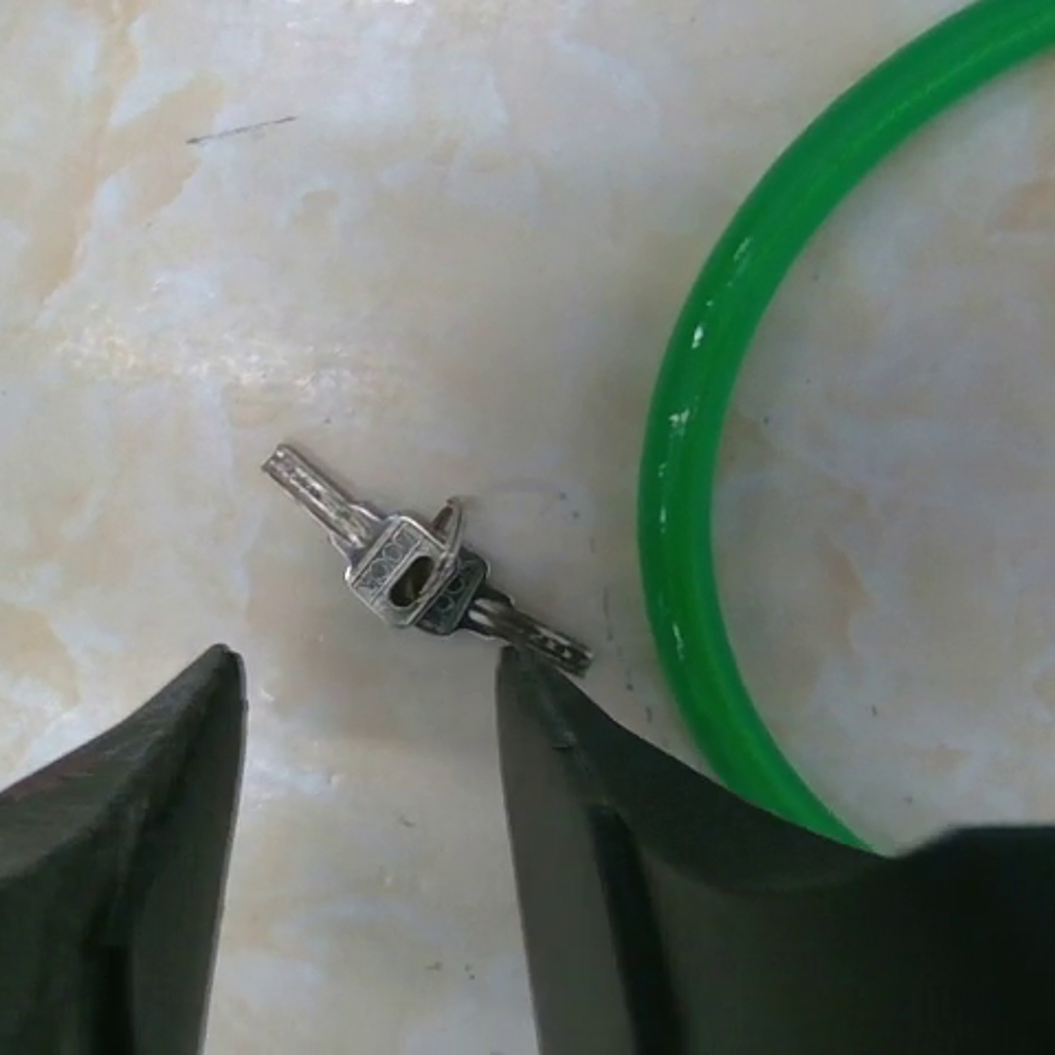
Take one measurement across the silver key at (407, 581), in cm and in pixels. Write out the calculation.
Real size ≈ 2.1 cm
Endpoints: (376, 609), (460, 535)
Size in pixels = √((460 - 376)² + (609 - 535)²) = 112 px
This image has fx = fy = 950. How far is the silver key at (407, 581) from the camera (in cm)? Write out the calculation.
Depth = focal length · real size / size in pixels = 950 · 2.1 / 112 = 17.8 cm
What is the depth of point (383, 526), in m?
0.178
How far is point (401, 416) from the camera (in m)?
0.175
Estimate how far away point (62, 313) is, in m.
0.179
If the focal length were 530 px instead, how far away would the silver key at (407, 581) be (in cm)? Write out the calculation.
Depth = focal length · real size / size in pixels = 530 · 2.1 / 112 = 9.9 cm
